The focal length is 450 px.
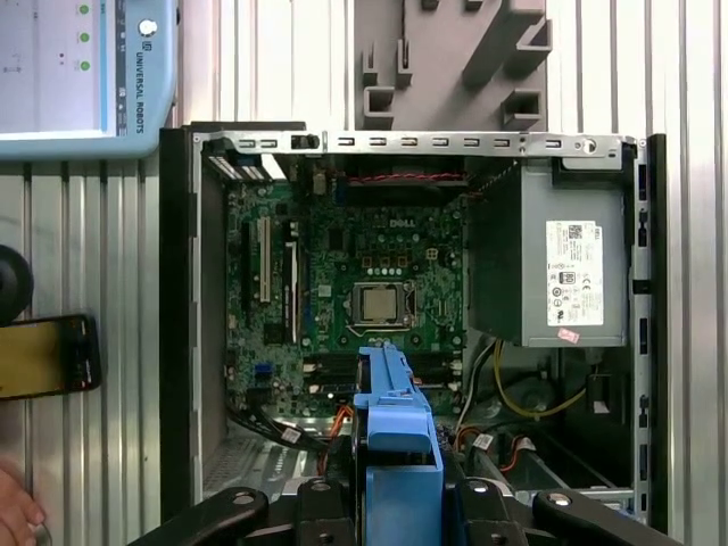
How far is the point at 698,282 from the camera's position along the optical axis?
1.639ft

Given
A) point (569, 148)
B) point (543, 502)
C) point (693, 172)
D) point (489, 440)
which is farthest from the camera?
point (693, 172)

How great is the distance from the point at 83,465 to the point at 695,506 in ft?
2.19

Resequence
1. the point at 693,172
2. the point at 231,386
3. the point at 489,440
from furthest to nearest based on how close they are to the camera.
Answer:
1. the point at 693,172
2. the point at 231,386
3. the point at 489,440

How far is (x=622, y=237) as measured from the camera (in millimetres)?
333

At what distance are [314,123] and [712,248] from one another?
46.4 centimetres

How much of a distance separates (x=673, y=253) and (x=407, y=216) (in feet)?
1.00

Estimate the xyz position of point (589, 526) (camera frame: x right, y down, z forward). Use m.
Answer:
(0.050, 0.055, 0.098)

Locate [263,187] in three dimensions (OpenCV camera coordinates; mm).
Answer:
(-102, -95, 464)

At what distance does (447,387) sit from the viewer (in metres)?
0.47

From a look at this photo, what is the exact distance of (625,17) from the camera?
497 mm

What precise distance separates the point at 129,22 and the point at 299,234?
10.82 inches

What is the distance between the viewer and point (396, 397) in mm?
149

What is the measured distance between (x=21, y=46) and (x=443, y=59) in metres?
0.43

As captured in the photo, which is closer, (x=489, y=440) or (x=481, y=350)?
(x=489, y=440)

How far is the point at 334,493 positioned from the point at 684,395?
1.765 ft

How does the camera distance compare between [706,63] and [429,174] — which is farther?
[706,63]

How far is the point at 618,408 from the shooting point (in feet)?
1.09

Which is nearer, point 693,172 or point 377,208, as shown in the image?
point 377,208

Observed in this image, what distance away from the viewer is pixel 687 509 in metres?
0.49

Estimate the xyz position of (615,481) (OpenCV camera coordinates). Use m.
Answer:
(0.198, 0.158, 0.348)

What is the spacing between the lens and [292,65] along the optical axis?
48.0 cm

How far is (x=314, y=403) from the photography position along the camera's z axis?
0.46 m
